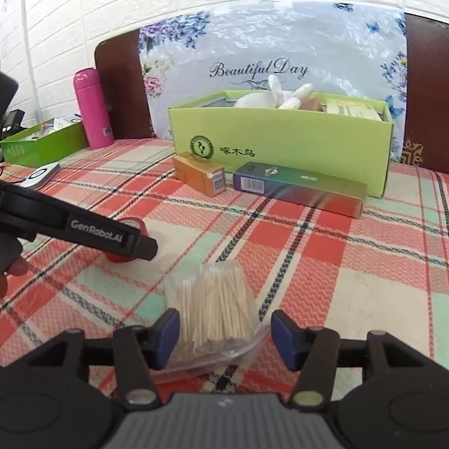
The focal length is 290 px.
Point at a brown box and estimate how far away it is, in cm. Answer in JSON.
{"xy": [205, 176], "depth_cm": 30.5}
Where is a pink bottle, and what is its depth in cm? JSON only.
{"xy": [88, 87], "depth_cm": 50.0}
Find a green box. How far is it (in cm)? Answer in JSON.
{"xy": [350, 148], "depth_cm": 26.2}
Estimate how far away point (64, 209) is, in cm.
12.4
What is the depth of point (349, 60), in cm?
32.3
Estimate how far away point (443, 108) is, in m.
0.288
